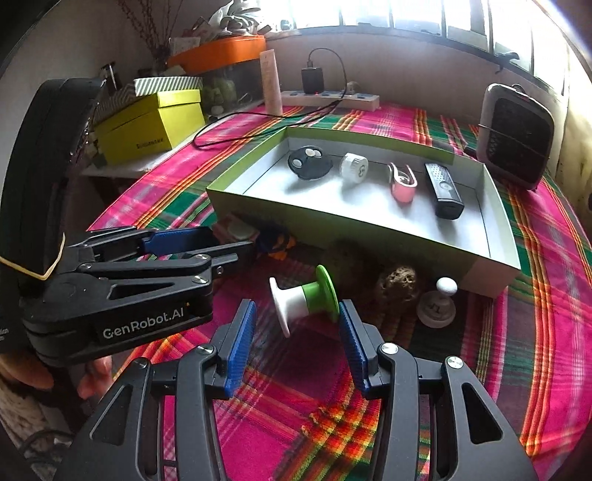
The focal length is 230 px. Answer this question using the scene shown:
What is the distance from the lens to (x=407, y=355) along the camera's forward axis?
0.230 feet

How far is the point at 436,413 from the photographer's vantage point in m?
0.052

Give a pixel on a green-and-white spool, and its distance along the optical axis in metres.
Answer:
(305, 301), 0.112 metres

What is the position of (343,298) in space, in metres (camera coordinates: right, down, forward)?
(0.030, 0.031, 0.137)

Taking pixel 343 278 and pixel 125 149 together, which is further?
pixel 125 149

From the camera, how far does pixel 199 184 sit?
0.842ft

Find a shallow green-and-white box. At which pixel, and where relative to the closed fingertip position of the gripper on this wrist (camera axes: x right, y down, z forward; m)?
(333, 225), offset (0.023, -0.050, 0.010)

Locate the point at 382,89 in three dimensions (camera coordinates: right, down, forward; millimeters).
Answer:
(234, -421, 463)

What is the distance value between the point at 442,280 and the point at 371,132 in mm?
282

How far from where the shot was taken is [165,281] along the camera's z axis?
0.078 m

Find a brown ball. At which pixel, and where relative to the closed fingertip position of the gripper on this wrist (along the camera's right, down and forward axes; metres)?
(398,285), offset (0.053, -0.017, -0.019)

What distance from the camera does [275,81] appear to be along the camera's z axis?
1.160 feet

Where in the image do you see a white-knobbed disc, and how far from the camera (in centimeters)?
(438, 303), 10.6 centimeters

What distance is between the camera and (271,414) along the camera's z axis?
0.096 m

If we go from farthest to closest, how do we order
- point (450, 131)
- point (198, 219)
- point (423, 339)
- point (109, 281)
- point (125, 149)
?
point (125, 149) → point (450, 131) → point (198, 219) → point (423, 339) → point (109, 281)

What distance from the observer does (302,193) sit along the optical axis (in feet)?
0.693

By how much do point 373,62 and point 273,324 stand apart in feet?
2.101

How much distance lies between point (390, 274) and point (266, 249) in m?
0.083

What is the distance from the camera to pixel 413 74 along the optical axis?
0.394 metres

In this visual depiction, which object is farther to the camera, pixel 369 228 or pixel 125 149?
pixel 125 149

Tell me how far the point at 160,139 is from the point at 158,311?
44.5cm
